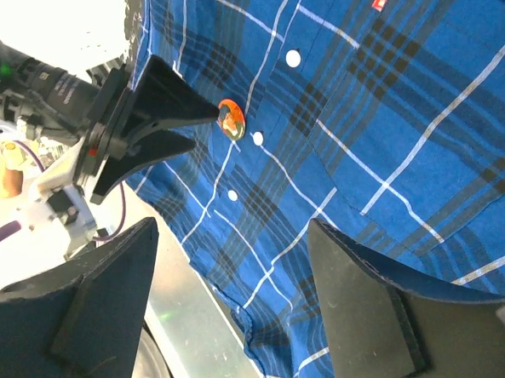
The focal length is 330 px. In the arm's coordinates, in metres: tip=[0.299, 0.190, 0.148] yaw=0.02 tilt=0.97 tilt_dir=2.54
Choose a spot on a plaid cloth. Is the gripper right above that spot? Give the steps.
Plaid cloth: at (382, 129)
Spot straight below the gripper: (381, 161)
Gap right in the picture ≈ -0.003 m
Gap up in the picture ≈ 0.022 m
Picture right, in the arm's axes = (cos(yaw), sin(yaw)) = (cos(0.02), sin(0.02)) = (1.000, 0.020)
Picture up, in the arm's axes = (-sin(yaw), cos(yaw)) = (-0.020, 1.000)
Move = gap right × picture right + gap up × picture up = -0.003 × (1.000, 0.020) + 0.022 × (-0.020, 1.000) = (-0.003, 0.022) m
Target = tip + move = (0.299, 0.190) + (-0.003, 0.022) = (0.296, 0.212) m
Distance to move = √((-0.003)² + 0.022²) = 0.022 m
Lined up (within 0.02 m)? 0.022 ≥ 0.02, so no
